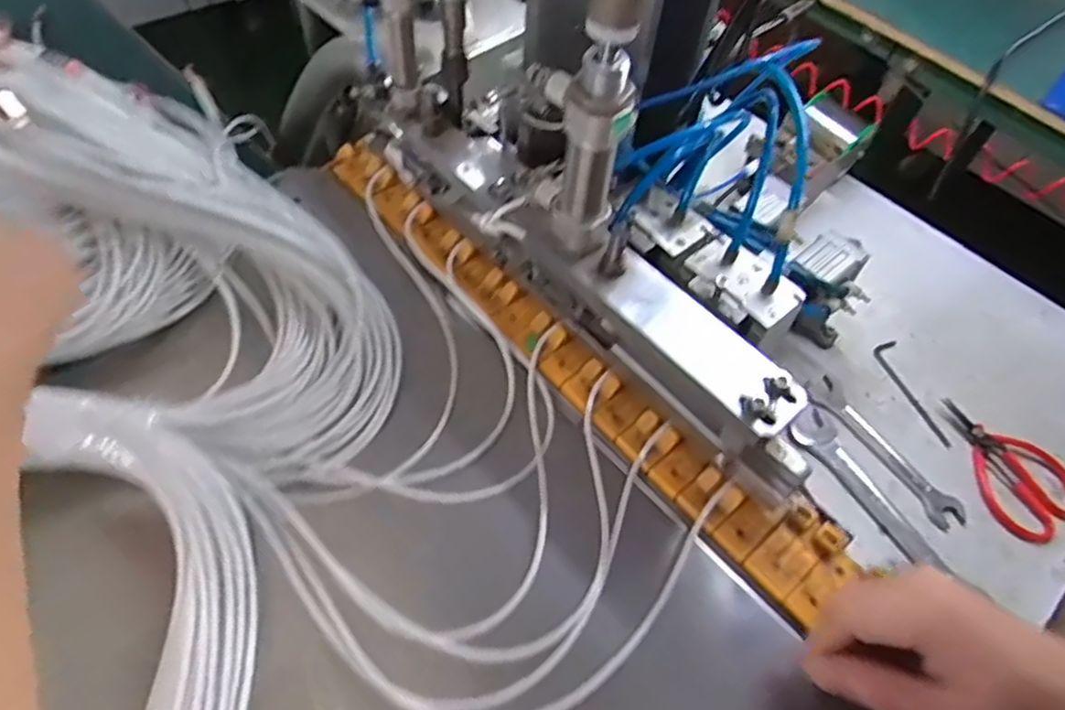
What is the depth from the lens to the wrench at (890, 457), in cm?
57.3
